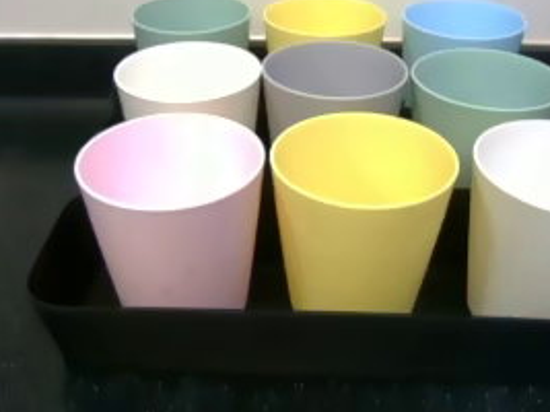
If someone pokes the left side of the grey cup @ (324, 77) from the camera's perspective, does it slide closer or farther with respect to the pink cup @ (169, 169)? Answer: farther
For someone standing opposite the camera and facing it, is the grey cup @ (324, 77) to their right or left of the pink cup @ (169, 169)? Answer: left
